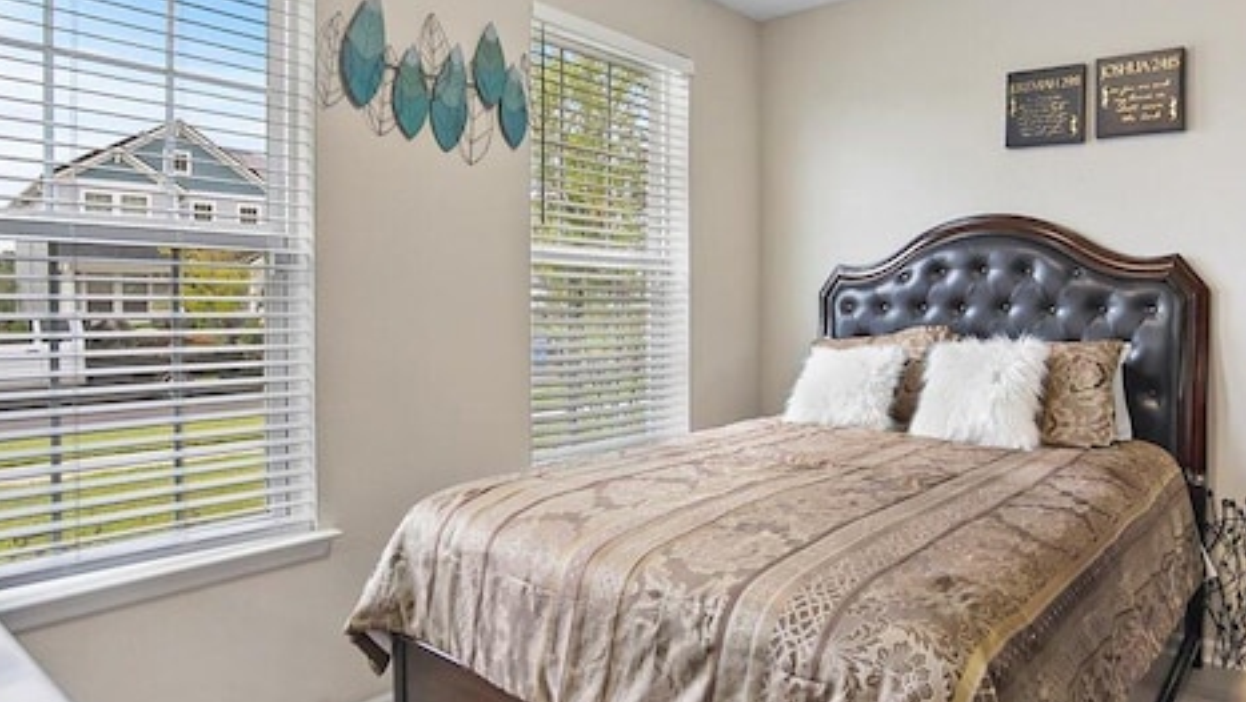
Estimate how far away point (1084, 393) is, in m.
2.697
